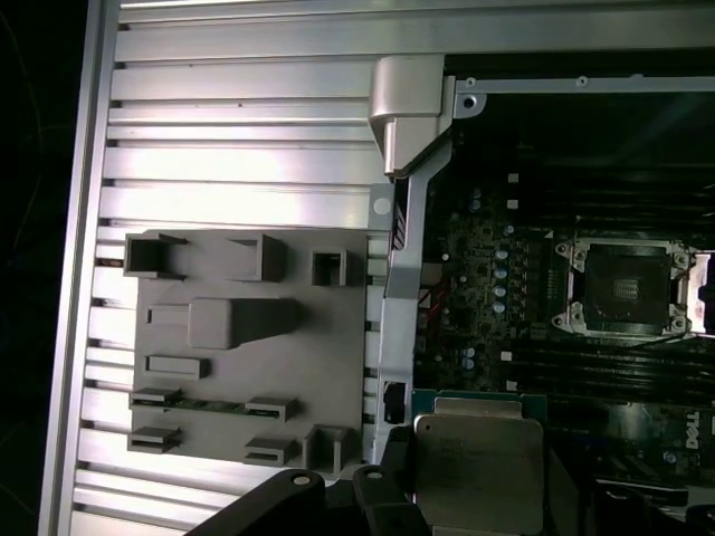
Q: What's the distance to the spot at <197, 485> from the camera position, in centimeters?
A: 37.8 cm.
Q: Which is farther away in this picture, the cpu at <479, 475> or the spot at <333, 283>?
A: The spot at <333, 283>.
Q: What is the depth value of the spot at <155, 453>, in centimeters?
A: 36.4 cm.
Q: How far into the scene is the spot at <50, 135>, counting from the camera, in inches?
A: 52.0 in.
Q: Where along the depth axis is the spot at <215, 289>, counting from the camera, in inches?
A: 14.9 in.
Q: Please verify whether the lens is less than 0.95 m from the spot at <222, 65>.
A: Yes.
